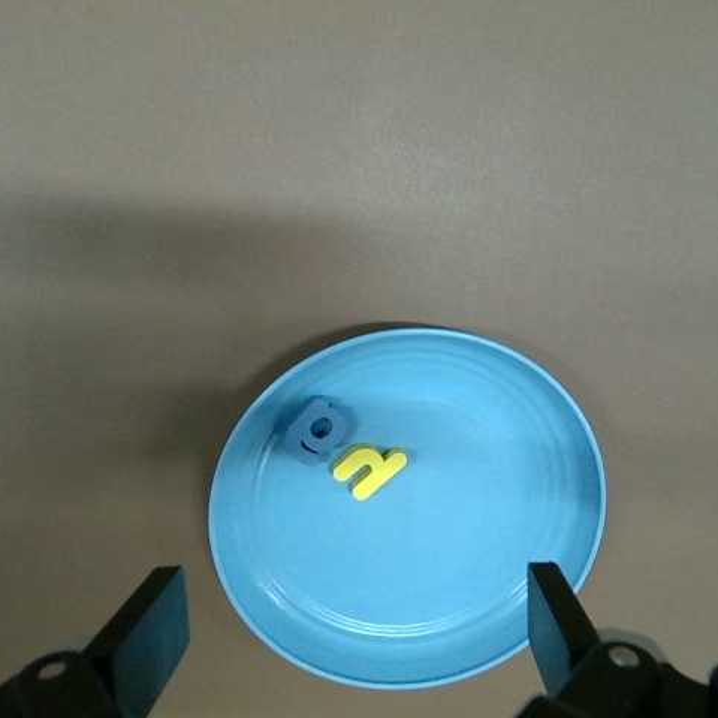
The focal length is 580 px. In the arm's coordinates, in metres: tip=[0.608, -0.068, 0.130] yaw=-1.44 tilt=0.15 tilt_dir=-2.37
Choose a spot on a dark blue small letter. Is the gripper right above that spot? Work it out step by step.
Dark blue small letter: pixel (316, 428)
Going straight down, the gripper lands at: (348, 424)
Error right in the picture ≈ -0.015 m
Error up in the picture ≈ -0.002 m
Picture right, in the arm's axes = (cos(yaw), sin(yaw)) = (cos(-1.44), sin(-1.44)) = (0.130, -0.991)
Picture up, in the arm's axes = (-sin(yaw), cos(yaw)) = (0.991, 0.130)
Move = error right * picture right + error up * picture up = -0.015 * (0.130, -0.991) + (-0.002) * (0.991, 0.130) = (-0.004, 0.015) m
New position = tip + move = (0.608, -0.068) + (-0.004, 0.015) = (0.604, -0.053) m
Distance to move = sqrt((-0.004)^2 + 0.015^2) = 0.016 m
Lined up (within 0.02 m)? 0.016 < 0.02, so yes
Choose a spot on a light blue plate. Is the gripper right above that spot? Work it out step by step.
Light blue plate: pixel (513, 495)
Going straight down, the gripper lands at: (348, 424)
Error right in the picture ≈ 0.087 m
Error up in the picture ≈ -0.047 m
Picture right, in the arm's axes = (cos(yaw), sin(yaw)) = (cos(-1.44), sin(-1.44)) = (0.130, -0.991)
Picture up, in the arm's axes = (-sin(yaw), cos(yaw)) = (0.991, 0.130)
Move = error right * picture right + error up * picture up = 0.087 * (0.130, -0.991) + (-0.047) * (0.991, 0.130) = (-0.035, -0.092) m
New position = tip + move = (0.608, -0.068) + (-0.035, -0.092) = (0.573, -0.160) m
Distance to move = sqrt((-0.035)^2 + (-0.092)^2) = 0.098 m
Lined up (within 0.02 m)? 0.098 >= 0.02, so no
